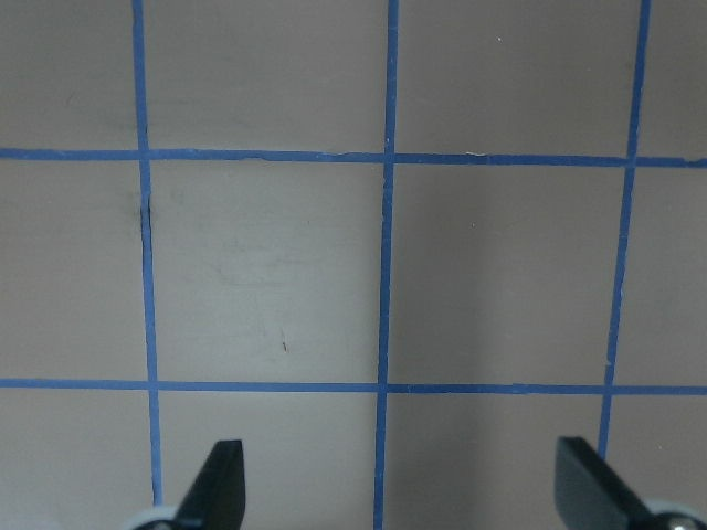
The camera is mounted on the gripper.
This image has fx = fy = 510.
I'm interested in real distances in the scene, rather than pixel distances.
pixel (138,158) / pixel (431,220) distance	29.5 centimeters
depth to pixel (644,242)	51.9 centimeters
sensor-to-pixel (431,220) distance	51.3 centimeters
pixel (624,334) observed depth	53.3 centimeters
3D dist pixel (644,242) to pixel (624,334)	9.7 centimeters
